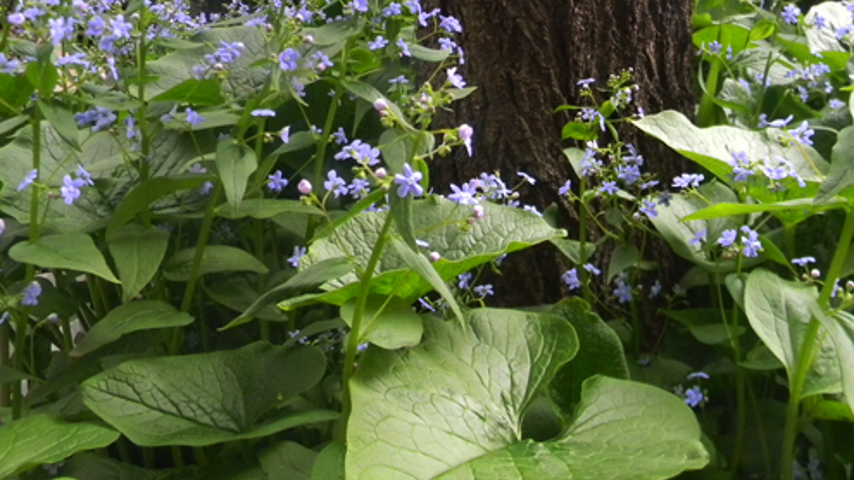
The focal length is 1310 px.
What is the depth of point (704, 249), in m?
0.792
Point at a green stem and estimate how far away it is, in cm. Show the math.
Position in the image: (359, 316)
Endpoints: (340, 437), (387, 211)
Apparent size = sqrt((387 - 340)^2 + (437 - 211)^2) = 231 px
Actual size: about 11.7 cm
Depth = focal length * actual size / apparent size = 1310 * 11.7 / 231 = 66.4 cm
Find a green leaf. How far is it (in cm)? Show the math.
Position in the image: (485, 439)
Endpoints: (347, 439), (692, 418)
Apparent size = sqrt((692 - 347)^2 + (439 - 418)^2) = 346 px
Actual size: about 17.5 cm
Depth = focal length * actual size / apparent size = 1310 * 17.5 / 346 = 66.3 cm
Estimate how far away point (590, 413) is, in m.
0.701
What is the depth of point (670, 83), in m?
0.974
